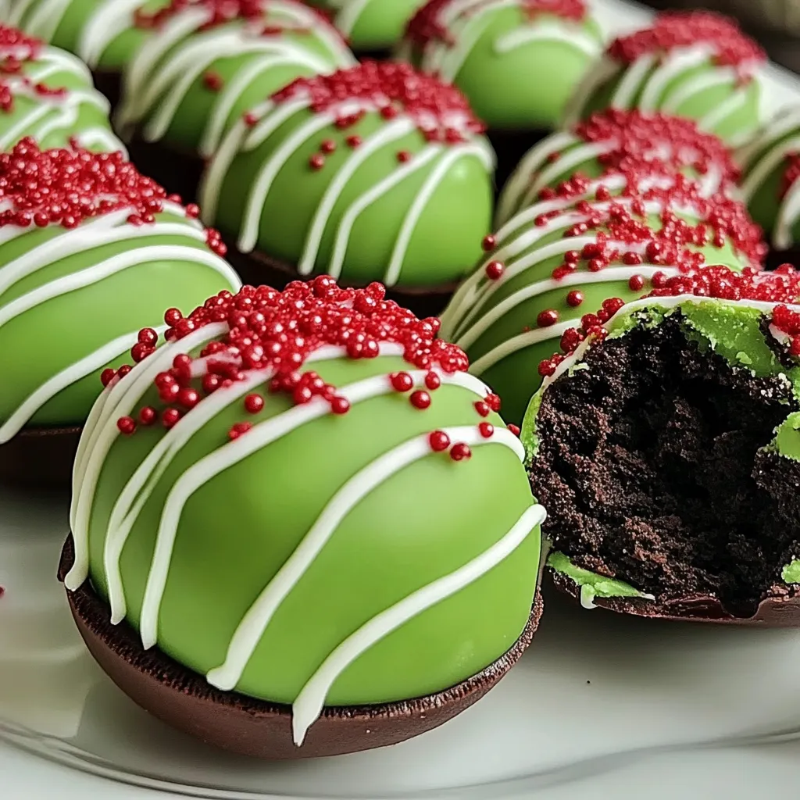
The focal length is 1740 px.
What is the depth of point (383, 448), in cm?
16.9
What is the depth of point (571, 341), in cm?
19.7
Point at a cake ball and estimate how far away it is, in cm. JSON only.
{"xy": [302, 524], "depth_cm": 16.5}
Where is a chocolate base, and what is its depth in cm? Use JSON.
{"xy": [251, 712], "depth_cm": 16.9}
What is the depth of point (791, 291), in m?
0.194
